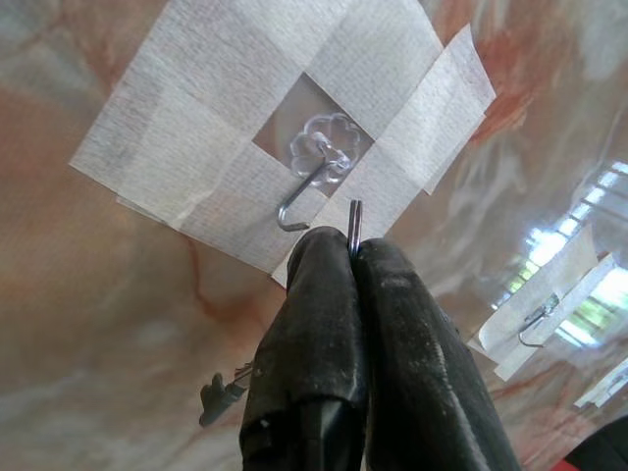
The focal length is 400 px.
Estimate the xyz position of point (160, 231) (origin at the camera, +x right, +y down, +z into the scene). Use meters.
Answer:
(-0.043, 0.000, 0.112)

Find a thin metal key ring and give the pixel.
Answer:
(354,221)

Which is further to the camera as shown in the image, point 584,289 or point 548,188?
point 584,289

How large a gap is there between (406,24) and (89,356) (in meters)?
0.14

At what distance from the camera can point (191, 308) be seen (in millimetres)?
130

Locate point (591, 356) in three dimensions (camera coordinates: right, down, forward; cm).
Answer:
(24.3, 11.0, 34.4)

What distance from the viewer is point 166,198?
0.11 m

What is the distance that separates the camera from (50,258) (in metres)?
0.10

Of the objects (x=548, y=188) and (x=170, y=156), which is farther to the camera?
(x=548, y=188)

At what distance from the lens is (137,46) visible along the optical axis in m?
0.09

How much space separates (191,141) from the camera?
0.340ft

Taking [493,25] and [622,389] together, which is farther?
[622,389]

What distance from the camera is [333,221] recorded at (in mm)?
137

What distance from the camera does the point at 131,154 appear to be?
0.324 ft

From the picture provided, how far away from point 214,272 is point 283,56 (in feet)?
0.22

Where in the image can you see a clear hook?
[298, 190]

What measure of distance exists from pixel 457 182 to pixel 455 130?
0.02 m

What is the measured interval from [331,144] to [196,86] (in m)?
0.04

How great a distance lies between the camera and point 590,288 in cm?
25.1
